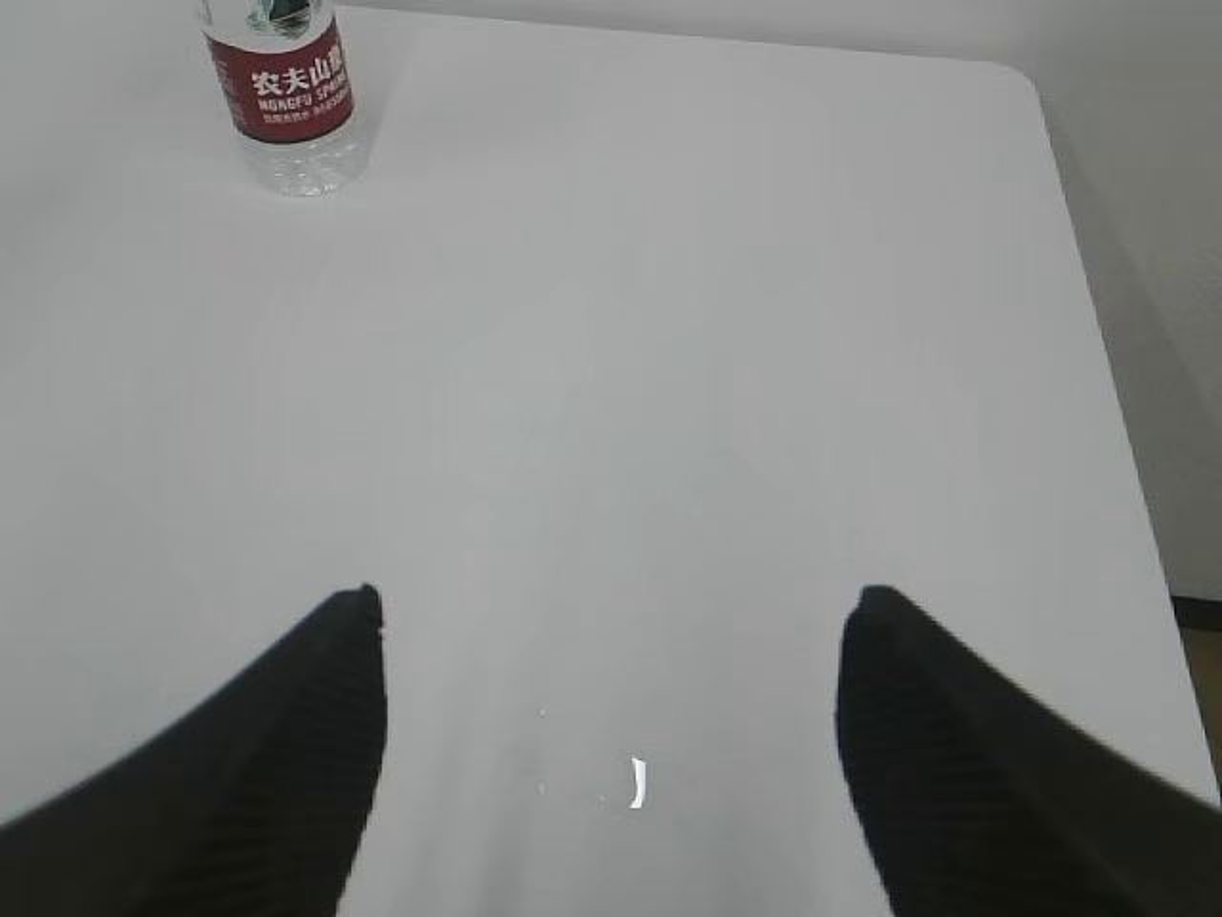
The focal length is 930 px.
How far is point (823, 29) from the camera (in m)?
0.62
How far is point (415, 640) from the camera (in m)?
0.35
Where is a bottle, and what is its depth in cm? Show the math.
Position in the image: (277, 48)
Endpoints: (230, 104), (346, 74)
Span in pixels = √((346 − 230)² + (104 − 74)²) = 120 px
Real span ≈ 5.9 cm
Distance = focal length × real span ÷ span in pixels = 930 × 5.9 ÷ 120 = 45.7 cm
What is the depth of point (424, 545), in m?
0.38
